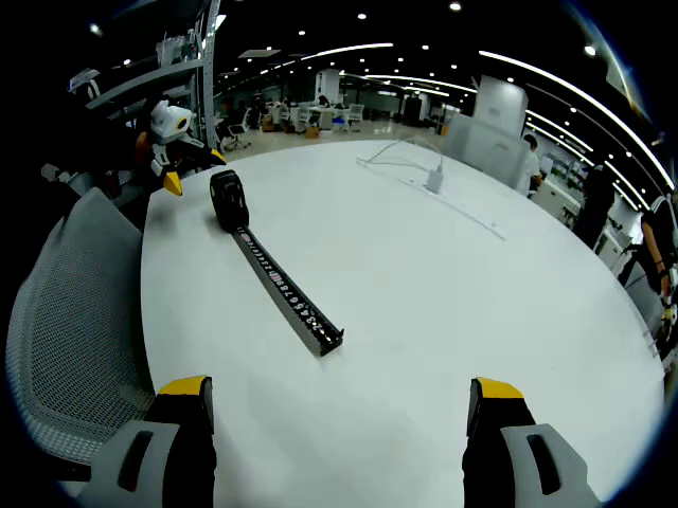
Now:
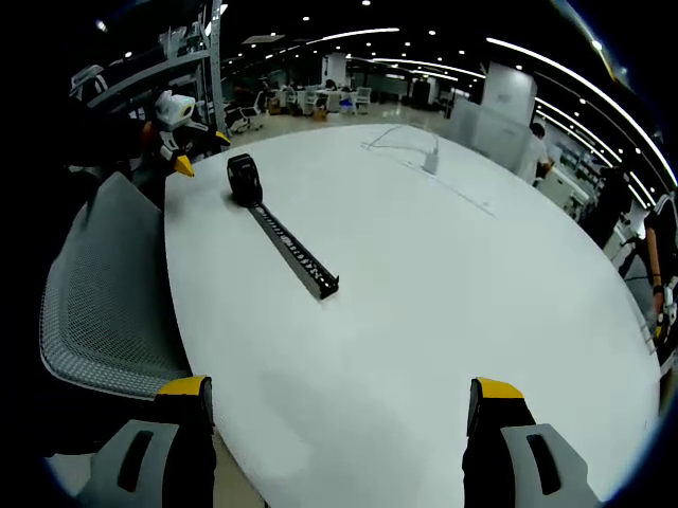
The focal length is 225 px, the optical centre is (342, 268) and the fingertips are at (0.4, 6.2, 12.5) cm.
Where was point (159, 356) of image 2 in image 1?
[129, 415]
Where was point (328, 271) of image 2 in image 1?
[330, 321]
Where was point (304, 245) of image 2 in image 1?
[296, 284]
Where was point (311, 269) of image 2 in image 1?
[308, 317]
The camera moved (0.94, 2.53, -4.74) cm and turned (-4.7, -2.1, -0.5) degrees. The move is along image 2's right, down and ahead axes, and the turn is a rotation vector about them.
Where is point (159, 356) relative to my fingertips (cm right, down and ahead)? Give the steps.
In image 1: (129, 415)
Lens distortion: too large to triangulate
Estimated depth ≈ 16.5 cm
Right of the camera ≈ -19.3 cm
Down from the camera ≈ 9.3 cm
From the fingertips = (right, down, depth) - fingertips = (-19.3, 9.3, 16.5) - (0.4, 6.2, 12.5) = (-19.7, 3.1, 4.0) cm
Between the fingers? no
